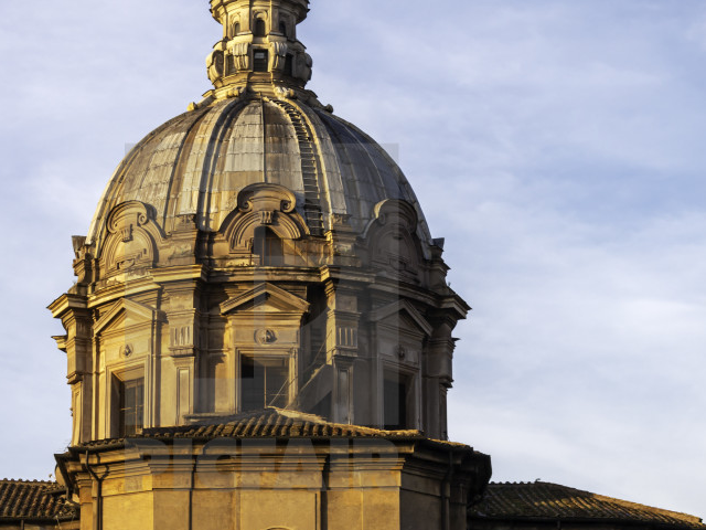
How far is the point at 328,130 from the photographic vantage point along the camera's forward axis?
52834mm

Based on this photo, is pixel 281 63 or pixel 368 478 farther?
pixel 281 63

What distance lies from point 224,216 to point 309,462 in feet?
34.6

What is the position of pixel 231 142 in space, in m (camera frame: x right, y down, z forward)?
(-3.28, -3.29, 51.99)

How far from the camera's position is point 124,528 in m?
42.1

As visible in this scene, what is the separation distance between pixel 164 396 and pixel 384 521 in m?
8.97

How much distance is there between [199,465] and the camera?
4124 centimetres

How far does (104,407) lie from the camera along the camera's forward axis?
49198 millimetres

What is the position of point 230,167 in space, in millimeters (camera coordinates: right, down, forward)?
(-3276, -2603, 51400)

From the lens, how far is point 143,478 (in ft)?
137

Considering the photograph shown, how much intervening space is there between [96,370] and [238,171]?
6475 mm

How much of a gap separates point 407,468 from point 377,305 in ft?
27.3

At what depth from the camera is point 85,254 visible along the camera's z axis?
51.8 metres

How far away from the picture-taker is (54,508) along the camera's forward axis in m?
49.4

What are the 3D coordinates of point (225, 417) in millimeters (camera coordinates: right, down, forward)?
(-2964, 3556, 44883)

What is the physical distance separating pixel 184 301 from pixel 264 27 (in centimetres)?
1104

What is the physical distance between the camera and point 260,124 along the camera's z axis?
52.5 metres

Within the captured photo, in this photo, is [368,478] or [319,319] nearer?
[368,478]

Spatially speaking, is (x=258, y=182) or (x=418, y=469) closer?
(x=418, y=469)

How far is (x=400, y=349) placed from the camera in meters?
49.6

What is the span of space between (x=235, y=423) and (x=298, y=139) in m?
11.4
